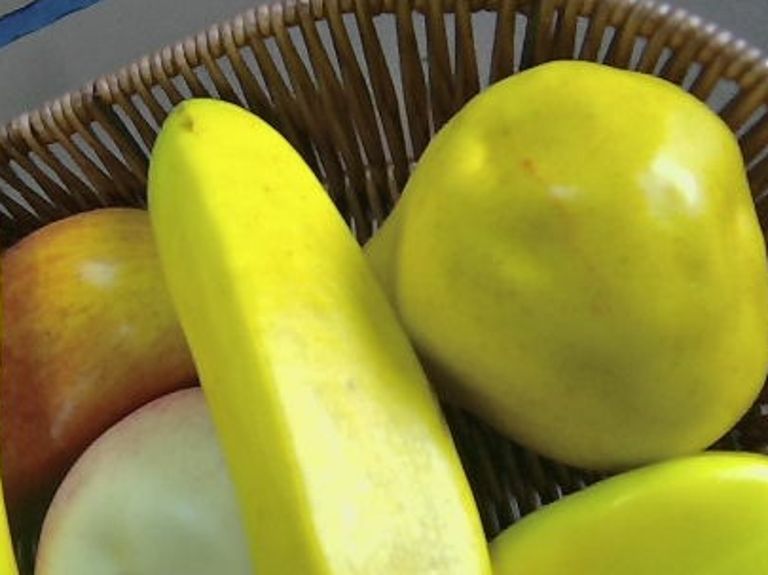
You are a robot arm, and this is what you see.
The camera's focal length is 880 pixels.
Length of the straight line joining the banana @ <368, 549> and the rounder yellow fruit @ <566, 255> (centimetres)?
My estimate is 5.6 cm.

Tell me the width of the rounder yellow fruit in the real world. I need it in centimetres.
It's about 6.3 cm across.

Say the depth of the rounder yellow fruit. I need it in centimetres.
I'd say 13.9 cm.

